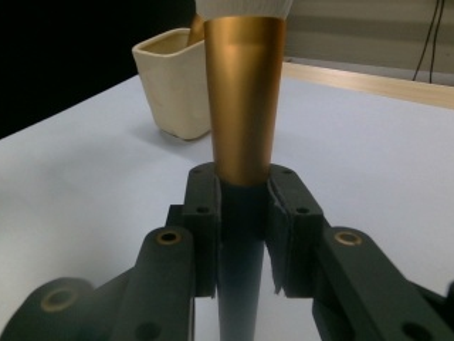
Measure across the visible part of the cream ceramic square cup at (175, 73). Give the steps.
Real span ≈ 13.4 cm
Opposite edges: (163, 33), (195, 138)
Apparent span = √((195 - 163)² + (138 - 33)²) = 110 px
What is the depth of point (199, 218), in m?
0.067
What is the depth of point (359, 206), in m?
0.254
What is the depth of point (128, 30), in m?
0.893
